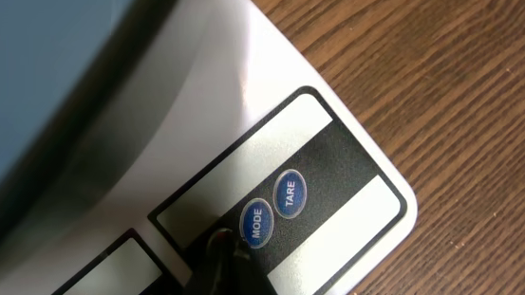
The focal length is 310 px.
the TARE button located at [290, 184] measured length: 1.6 centimetres
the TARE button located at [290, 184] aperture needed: 1.1 centimetres
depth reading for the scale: 10.0 centimetres
